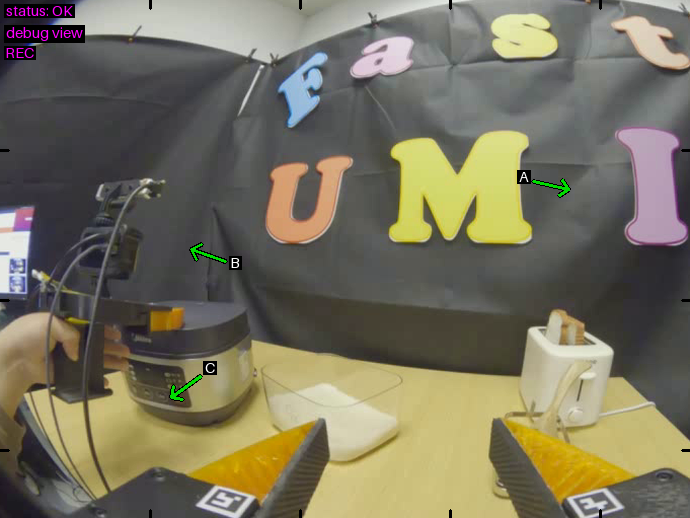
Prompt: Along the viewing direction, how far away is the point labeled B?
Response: Around 113.0 cm

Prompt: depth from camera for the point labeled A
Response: Around 58.8 cm

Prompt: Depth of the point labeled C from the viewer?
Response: Around 43.8 cm

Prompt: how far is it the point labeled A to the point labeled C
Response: Around 87.7 cm

